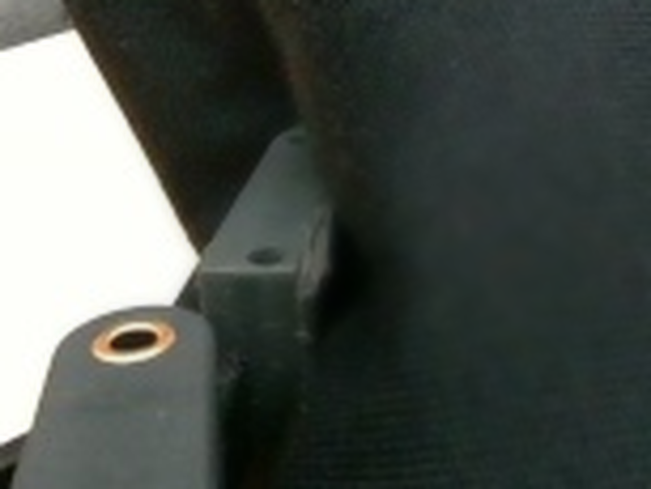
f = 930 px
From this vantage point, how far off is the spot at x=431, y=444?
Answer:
Roughly 6.8 centimeters.
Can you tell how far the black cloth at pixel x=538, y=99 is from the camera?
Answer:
The depth is 7.1 centimeters.
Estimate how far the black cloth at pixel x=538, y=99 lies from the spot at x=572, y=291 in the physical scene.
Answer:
Looks like 1.5 centimeters.
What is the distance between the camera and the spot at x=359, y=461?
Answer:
Roughly 7.0 centimeters from the viewpoint.
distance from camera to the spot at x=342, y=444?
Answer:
That's 7.2 centimeters.
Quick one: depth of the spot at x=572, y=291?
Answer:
Roughly 6.8 centimeters from the viewpoint.
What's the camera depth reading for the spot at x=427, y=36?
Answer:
I'd estimate 7.6 centimeters.
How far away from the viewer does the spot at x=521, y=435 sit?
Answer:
It's 6.6 centimeters away.
